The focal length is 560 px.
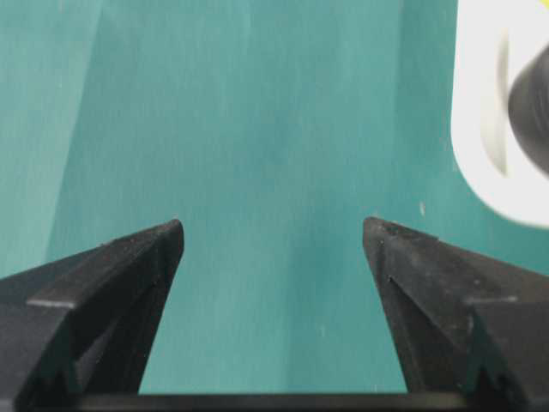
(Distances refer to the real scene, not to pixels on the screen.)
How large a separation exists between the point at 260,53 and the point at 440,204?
0.350ft

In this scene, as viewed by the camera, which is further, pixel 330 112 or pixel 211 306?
pixel 330 112

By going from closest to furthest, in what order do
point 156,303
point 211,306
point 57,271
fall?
point 57,271
point 156,303
point 211,306

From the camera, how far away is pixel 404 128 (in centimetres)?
25.5

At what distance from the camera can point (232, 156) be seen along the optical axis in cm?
24.4

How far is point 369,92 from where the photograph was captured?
0.845ft

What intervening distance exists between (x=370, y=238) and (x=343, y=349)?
0.098 metres

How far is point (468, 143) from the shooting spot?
21.1cm

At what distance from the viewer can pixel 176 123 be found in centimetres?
24.4

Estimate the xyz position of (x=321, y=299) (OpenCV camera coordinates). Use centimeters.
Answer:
(2.1, 3.6, 23.4)

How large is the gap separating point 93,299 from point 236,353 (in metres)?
0.137

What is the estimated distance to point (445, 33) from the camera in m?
0.269

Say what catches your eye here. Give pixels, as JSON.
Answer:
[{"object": "case", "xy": [480, 129]}]

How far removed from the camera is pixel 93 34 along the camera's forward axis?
0.817 ft

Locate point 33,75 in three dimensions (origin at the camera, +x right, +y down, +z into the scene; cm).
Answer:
(-10.3, -6.0, 24.2)

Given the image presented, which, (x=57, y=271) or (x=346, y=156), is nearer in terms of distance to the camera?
(x=57, y=271)

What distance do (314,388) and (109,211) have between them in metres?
0.111

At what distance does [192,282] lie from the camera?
230mm
